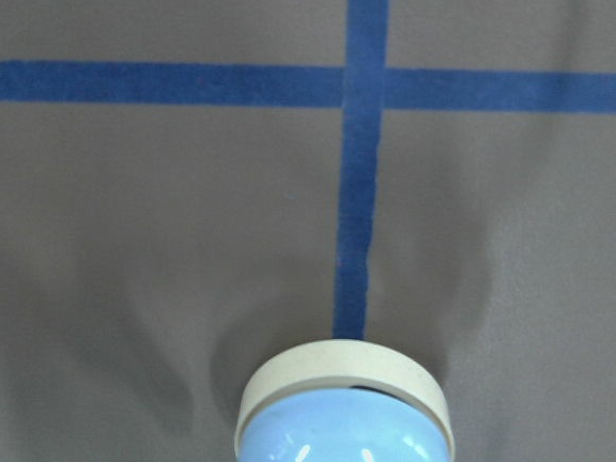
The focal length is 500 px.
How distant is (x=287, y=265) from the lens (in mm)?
144

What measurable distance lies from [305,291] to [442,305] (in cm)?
4.1

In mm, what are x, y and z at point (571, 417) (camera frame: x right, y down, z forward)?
(88, 63, 167)

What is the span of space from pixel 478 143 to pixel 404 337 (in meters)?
0.062

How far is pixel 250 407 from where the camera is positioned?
13.8 cm

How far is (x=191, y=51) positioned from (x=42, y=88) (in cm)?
3.9

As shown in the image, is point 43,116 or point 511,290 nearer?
point 43,116

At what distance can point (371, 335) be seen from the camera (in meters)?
0.153

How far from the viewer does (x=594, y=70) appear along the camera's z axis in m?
0.123

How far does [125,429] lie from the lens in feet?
0.547

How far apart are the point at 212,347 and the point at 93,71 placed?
0.086 metres

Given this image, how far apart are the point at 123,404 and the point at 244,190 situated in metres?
0.085

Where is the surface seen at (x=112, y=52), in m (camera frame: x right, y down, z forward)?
(-0.048, -0.044, 0.121)

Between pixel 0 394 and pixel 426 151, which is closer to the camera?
pixel 426 151

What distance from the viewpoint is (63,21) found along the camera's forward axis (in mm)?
118

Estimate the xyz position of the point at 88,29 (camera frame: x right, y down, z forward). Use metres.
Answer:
(-0.053, -0.049, 0.119)

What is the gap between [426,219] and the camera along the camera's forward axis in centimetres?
13.9

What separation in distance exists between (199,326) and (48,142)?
67 mm

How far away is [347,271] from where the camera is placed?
0.145 metres

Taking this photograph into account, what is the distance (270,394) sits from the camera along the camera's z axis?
0.135 m

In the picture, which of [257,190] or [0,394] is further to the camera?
[0,394]
